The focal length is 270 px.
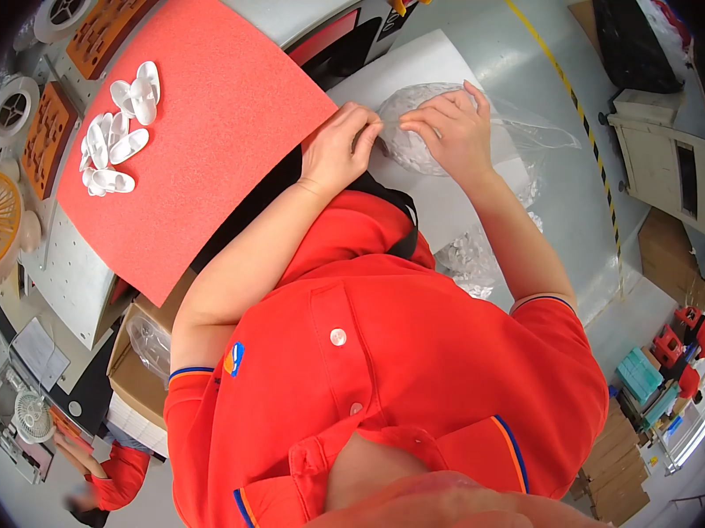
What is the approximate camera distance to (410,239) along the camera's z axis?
0.357 m

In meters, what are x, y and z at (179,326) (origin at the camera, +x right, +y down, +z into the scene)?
(-0.186, 0.064, 0.245)

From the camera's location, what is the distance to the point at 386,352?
0.547 feet

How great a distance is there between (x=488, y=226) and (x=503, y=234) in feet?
0.070

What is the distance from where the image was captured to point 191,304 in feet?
0.834

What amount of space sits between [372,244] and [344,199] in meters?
0.069

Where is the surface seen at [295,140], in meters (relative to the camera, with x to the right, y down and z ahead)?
(-0.056, -0.124, 0.248)

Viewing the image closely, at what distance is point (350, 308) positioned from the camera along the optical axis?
0.602 feet

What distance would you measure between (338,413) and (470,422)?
0.283 ft

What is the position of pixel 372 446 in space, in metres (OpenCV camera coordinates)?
(0.013, 0.118, 0.147)

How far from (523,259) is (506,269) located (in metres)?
0.030

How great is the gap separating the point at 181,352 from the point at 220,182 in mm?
180

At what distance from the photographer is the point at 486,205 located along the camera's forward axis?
28.7 centimetres

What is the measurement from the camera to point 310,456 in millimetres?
129

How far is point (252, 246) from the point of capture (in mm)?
280

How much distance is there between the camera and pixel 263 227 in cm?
28.8

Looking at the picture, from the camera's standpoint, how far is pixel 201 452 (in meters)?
0.136
